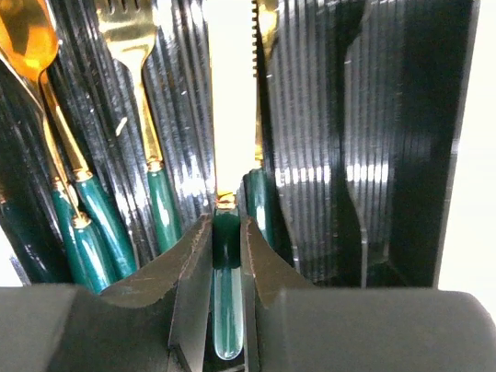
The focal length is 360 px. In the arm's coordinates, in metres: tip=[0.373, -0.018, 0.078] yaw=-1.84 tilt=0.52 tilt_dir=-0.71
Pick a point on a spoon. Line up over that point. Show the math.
Spoon: at (1, 3)
Going straight down, the gripper lands at: (226, 223)
Error right in the picture ≈ -0.075 m
Error up in the picture ≈ 0.082 m
Picture right, in the arm's axes = (cos(yaw), sin(yaw)) = (cos(-1.84), sin(-1.84)) = (-0.266, -0.964)
Picture up, in the arm's axes = (-sin(yaw), cos(yaw)) = (0.964, -0.266)
Move = error right × picture right + error up × picture up = -0.075 × (-0.266, -0.964) + 0.082 × (0.964, -0.266) = (0.099, 0.050) m
Goal = tip + move = (0.373, -0.018) + (0.099, 0.050) = (0.472, 0.032) m
Distance to move = √(0.099² + 0.050²) = 0.111 m
Already lined up (within 0.02 m)? 0.111 ≥ 0.02, so no
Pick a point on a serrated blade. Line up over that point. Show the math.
Serrated blade: at (234, 60)
Going straight down, the gripper lands at: (226, 223)
Error right in the picture ≈ 0.002 m
Error up in the picture ≈ 0.065 m
Picture right, in the arm's axes = (cos(yaw), sin(yaw)) = (cos(-1.84), sin(-1.84)) = (-0.266, -0.964)
Picture up, in the arm's axes = (-sin(yaw), cos(yaw)) = (0.964, -0.266)
Move = error right × picture right + error up × picture up = 0.002 × (-0.266, -0.964) + 0.065 × (0.964, -0.266) = (0.062, -0.019) m
Goal = tip + move = (0.373, -0.018) + (0.062, -0.019) = (0.435, -0.037) m
Distance to move = √(0.062² + (-0.019)²) = 0.065 m
Already lined up (within 0.02 m)? 0.065 ≥ 0.02, so no
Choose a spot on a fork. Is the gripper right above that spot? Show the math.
Fork: at (128, 17)
Going straight down, the gripper lands at: (226, 223)
Error right in the picture ≈ -0.032 m
Error up in the picture ≈ 0.078 m
Picture right, in the arm's axes = (cos(yaw), sin(yaw)) = (cos(-1.84), sin(-1.84)) = (-0.266, -0.964)
Picture up, in the arm's axes = (-sin(yaw), cos(yaw)) = (0.964, -0.266)
Move = error right × picture right + error up × picture up = -0.032 × (-0.266, -0.964) + 0.078 × (0.964, -0.266) = (0.084, 0.010) m
Goal = tip + move = (0.373, -0.018) + (0.084, 0.010) = (0.457, -0.008) m
Distance to move = √(0.084² + 0.010²) = 0.085 m
Lined up (within 0.02 m)? 0.085 ≥ 0.02, so no
